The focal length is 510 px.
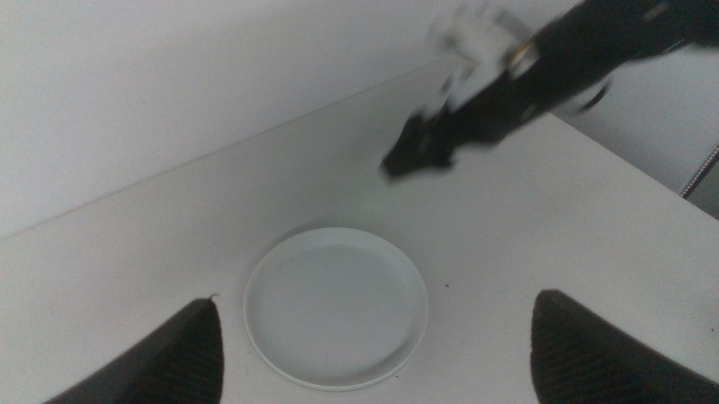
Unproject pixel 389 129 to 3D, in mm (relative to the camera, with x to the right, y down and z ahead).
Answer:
(36, -111, 750)

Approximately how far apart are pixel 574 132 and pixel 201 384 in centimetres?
76.6

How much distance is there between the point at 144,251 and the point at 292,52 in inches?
12.34

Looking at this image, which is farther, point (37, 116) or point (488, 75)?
point (37, 116)

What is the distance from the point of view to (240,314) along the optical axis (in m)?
0.535

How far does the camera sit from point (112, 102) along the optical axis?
558 millimetres

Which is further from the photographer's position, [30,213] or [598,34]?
[30,213]

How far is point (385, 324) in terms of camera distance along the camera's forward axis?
1.753ft

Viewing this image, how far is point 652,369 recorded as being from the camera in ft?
0.265

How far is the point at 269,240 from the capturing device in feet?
1.980

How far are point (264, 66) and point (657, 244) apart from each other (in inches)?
21.37

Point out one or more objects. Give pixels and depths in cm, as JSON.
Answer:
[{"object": "bowl", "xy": [336, 303], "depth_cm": 54.8}]

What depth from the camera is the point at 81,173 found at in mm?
588

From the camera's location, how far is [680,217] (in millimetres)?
666

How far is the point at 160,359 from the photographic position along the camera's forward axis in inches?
3.47

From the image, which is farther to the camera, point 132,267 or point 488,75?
point 132,267

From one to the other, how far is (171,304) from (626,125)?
2.526 feet

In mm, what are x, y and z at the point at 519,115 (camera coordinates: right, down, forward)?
(113, -66, 373)
